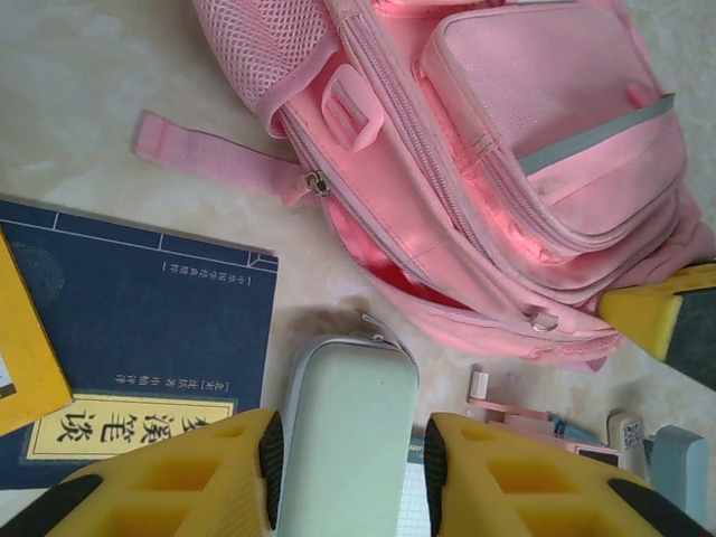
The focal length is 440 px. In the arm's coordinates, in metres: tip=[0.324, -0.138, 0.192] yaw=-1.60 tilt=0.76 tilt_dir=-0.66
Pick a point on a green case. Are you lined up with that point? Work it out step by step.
Green case: at (347, 414)
Spot straight below the gripper: (202, 368)
Gap right in the picture ~ 0.071 m
Gap up in the picture ~ -0.024 m
Picture right, in the arm's axes = (cos(yaw), sin(yaw)) = (cos(-1.60), sin(-1.60)) = (-0.029, -1.000)
Picture up, in the arm's axes = (-sin(yaw), cos(yaw)) = (1.000, -0.029)
Move = gap right * picture right + gap up * picture up = 0.071 * (-0.029, -1.000) + (-0.024) * (1.000, -0.029) = (-0.026, -0.070) m
Target = tip + move = (0.324, -0.138) + (-0.026, -0.070) = (0.298, -0.208) m
Length of the move = sqrt((-0.026)**2 + (-0.070)**2) = 0.075 m
Lined up (within 0.02 m)? 0.075 >= 0.02, so no
